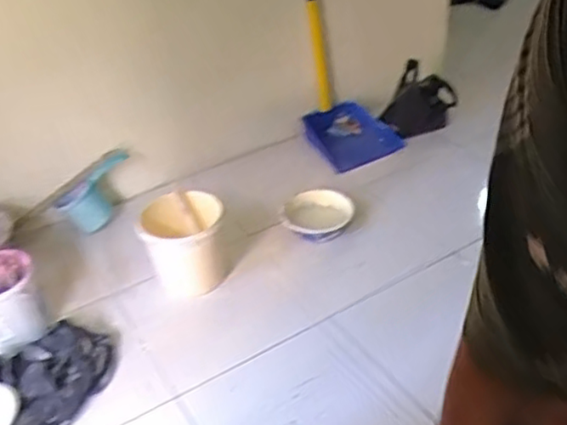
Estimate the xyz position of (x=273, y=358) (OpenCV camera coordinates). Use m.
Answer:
(-0.022, 0.315, 1.424)

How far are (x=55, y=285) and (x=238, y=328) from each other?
0.53m

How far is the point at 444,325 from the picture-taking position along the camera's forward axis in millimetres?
1468

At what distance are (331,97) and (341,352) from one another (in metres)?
1.00

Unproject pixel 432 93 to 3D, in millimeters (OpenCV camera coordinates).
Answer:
(479, -382, 2101)

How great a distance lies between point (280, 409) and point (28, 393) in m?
0.48

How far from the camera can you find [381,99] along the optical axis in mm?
2180

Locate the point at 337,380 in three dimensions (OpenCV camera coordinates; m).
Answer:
(0.112, 0.351, 1.372)

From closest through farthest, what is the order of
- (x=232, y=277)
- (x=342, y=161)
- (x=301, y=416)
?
(x=301, y=416) < (x=232, y=277) < (x=342, y=161)

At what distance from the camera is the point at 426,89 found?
6.894ft

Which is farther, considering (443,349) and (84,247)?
(84,247)

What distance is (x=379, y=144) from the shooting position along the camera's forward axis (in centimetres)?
212.6

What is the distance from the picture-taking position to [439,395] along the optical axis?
131.4 cm

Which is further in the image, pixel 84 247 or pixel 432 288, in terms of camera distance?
pixel 84 247

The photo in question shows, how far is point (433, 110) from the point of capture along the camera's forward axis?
2.10 meters

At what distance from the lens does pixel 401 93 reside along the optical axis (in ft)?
7.01

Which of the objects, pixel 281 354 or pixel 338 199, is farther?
pixel 338 199

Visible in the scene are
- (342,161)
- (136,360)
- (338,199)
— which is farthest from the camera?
(342,161)

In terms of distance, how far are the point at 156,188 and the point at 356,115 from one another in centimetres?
68.7

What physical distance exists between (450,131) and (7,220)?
131.6 centimetres

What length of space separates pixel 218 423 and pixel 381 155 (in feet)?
3.47

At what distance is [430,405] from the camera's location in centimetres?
129.9

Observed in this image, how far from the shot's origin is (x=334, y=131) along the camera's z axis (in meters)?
2.13
